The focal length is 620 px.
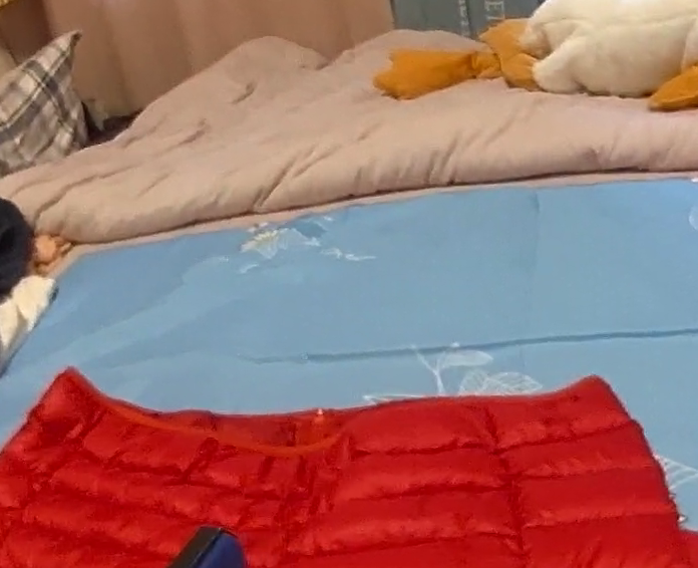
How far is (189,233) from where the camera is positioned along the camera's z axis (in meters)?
0.89

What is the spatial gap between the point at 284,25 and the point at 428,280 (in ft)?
3.83

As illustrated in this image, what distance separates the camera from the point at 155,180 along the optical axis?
971 mm

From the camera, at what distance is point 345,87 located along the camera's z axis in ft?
3.85

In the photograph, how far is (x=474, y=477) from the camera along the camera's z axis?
0.27m

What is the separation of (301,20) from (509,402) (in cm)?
140.5

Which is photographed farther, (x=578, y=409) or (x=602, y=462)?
(x=578, y=409)

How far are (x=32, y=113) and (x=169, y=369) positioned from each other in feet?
3.30

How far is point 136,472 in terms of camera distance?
0.34 meters

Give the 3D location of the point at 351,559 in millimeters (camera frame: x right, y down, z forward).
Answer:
(-3, 113, 239)

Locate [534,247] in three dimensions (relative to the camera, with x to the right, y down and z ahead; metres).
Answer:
(0.183, -0.038, 0.598)

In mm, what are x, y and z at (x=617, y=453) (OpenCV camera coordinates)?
(124, 79, 261)

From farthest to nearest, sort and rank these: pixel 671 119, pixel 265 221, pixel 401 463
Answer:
pixel 265 221, pixel 671 119, pixel 401 463

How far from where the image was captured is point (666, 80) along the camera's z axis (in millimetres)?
753

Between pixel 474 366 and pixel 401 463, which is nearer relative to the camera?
pixel 401 463

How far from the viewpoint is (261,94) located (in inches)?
51.80

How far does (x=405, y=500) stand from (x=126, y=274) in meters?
0.66

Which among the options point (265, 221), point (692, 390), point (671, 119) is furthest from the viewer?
point (265, 221)

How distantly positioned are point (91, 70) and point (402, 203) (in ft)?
4.33

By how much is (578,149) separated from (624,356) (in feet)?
1.26

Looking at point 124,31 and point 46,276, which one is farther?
point 124,31

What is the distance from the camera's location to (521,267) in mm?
569

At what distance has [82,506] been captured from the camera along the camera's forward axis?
31.5cm
